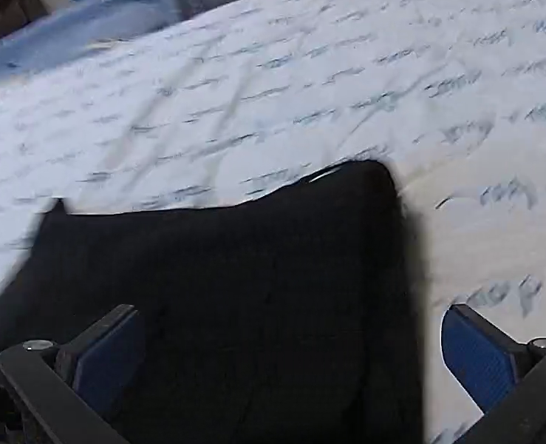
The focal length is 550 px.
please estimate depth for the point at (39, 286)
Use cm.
35.6

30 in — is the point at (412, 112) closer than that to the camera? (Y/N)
Y

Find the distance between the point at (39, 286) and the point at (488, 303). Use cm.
28.4

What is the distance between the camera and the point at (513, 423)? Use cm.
6.8

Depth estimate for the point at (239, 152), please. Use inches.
16.8

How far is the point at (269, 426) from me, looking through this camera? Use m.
0.212

